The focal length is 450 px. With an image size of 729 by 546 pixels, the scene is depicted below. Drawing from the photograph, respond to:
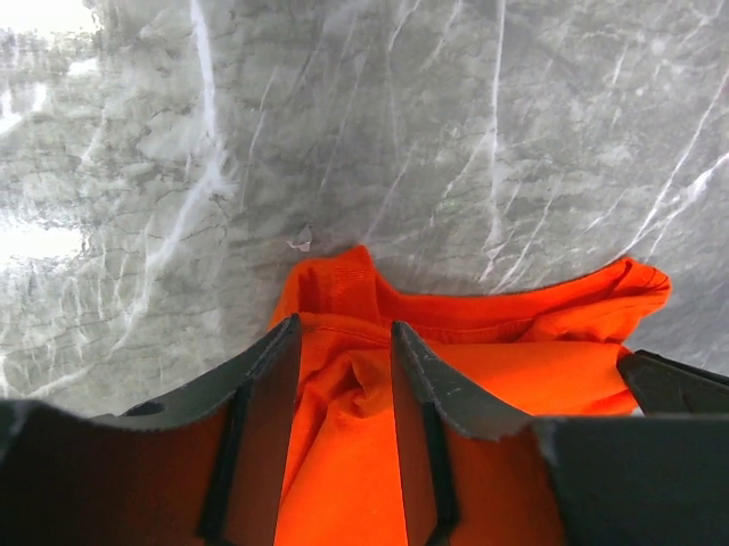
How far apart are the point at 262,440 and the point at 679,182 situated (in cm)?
26.3

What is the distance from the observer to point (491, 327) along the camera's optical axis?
23.0 centimetres

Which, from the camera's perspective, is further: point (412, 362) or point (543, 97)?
point (543, 97)

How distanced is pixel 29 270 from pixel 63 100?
0.056 metres

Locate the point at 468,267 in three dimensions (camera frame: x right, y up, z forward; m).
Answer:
(0.051, 0.004, 0.214)

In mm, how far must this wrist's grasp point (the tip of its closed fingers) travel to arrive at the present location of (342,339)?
26

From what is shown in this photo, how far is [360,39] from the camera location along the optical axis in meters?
0.149

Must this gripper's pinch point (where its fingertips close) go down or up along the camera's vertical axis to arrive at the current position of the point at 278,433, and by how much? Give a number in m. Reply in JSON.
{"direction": "down", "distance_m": 0.022}

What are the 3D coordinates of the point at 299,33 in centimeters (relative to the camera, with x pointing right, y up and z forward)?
(-2.0, 7.7, 14.1)

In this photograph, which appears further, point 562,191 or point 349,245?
point 562,191

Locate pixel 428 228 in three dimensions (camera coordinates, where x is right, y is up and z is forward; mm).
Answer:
(29, 21, 194)

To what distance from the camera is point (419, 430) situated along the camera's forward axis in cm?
7.5

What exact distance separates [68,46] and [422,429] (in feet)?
0.443

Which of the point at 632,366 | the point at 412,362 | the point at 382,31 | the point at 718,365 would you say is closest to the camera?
the point at 412,362

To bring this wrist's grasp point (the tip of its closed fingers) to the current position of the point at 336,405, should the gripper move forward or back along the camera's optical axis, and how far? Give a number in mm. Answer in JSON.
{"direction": "forward", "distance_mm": 30}

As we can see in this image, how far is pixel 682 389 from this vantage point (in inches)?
9.33

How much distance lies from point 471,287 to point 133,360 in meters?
0.152

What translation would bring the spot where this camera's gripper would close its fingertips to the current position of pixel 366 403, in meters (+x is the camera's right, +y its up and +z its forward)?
(0.007, -0.033, 0.029)

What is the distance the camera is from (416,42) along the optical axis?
0.512 ft

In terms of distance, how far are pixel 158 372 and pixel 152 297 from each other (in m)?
0.034

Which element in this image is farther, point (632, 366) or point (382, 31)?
point (632, 366)

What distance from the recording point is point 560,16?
0.172 metres

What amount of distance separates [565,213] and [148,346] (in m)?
0.200

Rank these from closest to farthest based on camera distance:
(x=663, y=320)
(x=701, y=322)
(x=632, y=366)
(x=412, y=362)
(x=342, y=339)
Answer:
(x=412, y=362) < (x=342, y=339) < (x=632, y=366) < (x=663, y=320) < (x=701, y=322)

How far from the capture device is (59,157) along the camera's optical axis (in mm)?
132

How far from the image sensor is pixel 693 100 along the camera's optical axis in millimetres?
220

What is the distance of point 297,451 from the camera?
0.621 ft
